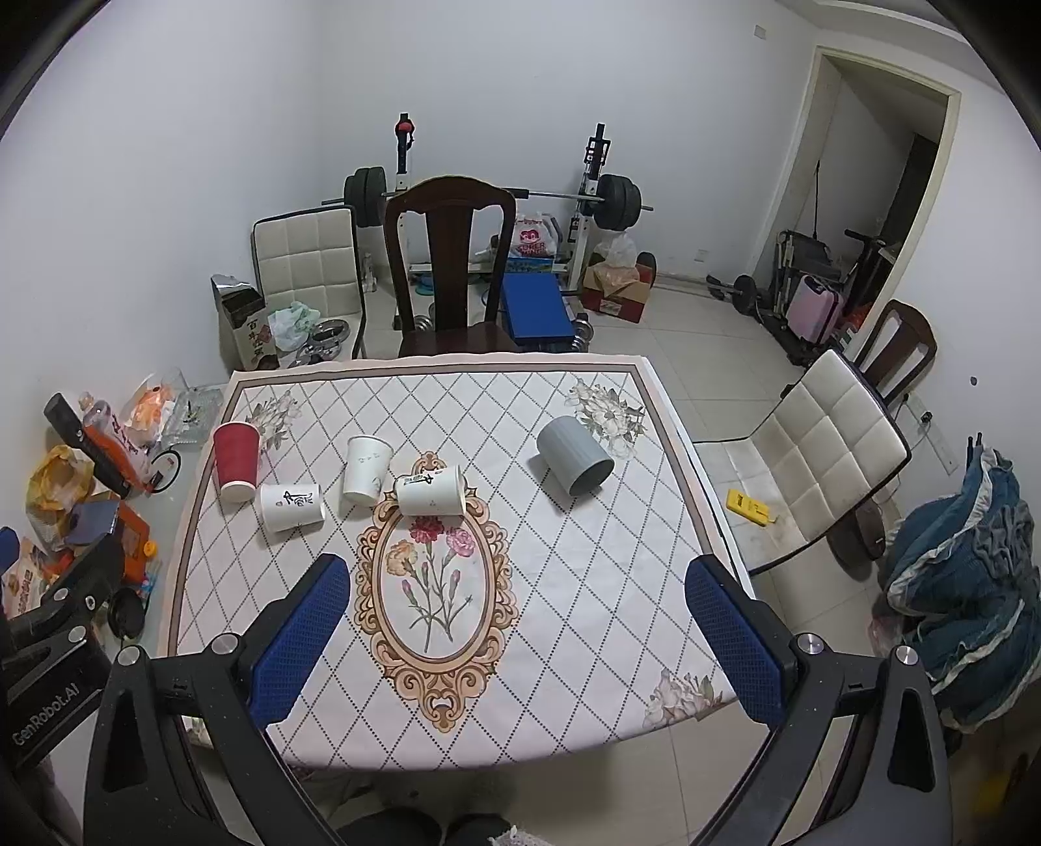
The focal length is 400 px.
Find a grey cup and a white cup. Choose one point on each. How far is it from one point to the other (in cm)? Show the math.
Grey cup: at (572, 453), depth ≈ 57.2 cm
White cup: at (370, 456), depth ≈ 55.0 cm
Gap across the image ≈ 29.0 cm
Depth gap = 57.2 − 55.0 = 2.2 cm
Straight-line distance = √(gap across the image² + depth gap²) = √(29.0² + 2.2²) = 29.1 cm
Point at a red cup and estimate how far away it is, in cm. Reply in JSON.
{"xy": [236, 442], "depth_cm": 52.3}
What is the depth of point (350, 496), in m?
0.54
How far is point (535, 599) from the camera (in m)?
0.51
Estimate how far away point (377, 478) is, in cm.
55.0
